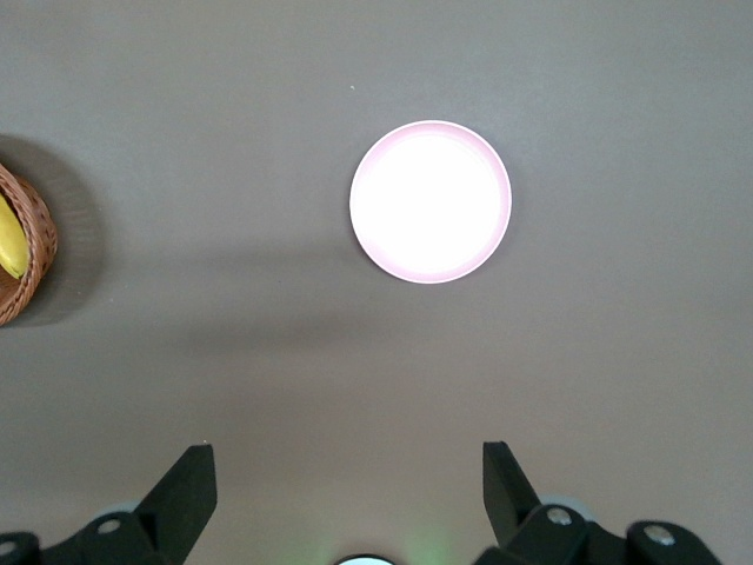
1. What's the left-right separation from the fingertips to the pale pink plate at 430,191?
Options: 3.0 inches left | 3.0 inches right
3.0 inches right
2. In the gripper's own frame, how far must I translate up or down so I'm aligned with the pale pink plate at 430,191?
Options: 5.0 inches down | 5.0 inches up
5.0 inches up
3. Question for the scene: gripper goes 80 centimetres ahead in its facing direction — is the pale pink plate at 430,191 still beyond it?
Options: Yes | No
No
